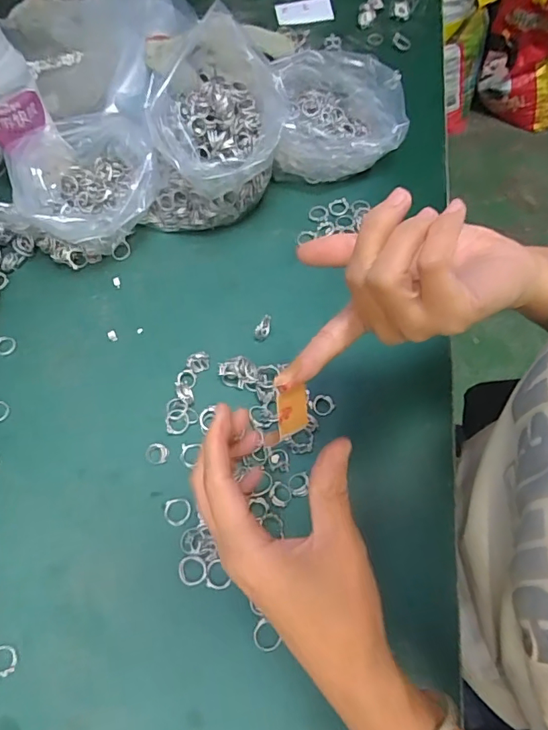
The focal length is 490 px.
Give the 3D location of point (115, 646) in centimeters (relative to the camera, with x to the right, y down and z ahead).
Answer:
(-11.9, 21.2, 35.3)

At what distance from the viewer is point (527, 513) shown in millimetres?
252

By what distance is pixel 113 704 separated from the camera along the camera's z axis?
1.103 ft

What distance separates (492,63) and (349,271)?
1.70 m

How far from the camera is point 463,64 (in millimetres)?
1559

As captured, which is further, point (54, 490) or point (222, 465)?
point (54, 490)

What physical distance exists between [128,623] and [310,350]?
0.865ft

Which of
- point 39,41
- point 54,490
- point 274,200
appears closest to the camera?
point 54,490

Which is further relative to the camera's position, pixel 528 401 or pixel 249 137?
pixel 249 137

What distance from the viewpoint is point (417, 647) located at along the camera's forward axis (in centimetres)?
33.9

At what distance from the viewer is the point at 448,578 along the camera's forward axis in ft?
1.19

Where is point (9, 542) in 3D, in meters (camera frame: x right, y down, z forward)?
(-0.219, 0.148, 0.391)

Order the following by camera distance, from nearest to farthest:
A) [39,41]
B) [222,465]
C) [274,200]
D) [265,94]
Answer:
1. [222,465]
2. [265,94]
3. [274,200]
4. [39,41]

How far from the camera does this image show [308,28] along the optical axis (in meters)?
0.70

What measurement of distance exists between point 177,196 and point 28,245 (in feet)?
0.56

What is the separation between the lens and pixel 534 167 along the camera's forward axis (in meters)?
1.62

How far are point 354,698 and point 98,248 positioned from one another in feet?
1.53

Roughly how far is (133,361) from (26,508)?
0.522ft

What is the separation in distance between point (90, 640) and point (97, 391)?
20.9 centimetres

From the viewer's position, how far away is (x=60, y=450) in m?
0.43

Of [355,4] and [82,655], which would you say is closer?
[82,655]

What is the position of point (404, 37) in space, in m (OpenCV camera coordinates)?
(0.167, -0.424, 0.670)

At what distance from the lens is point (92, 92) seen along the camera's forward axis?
61.7cm
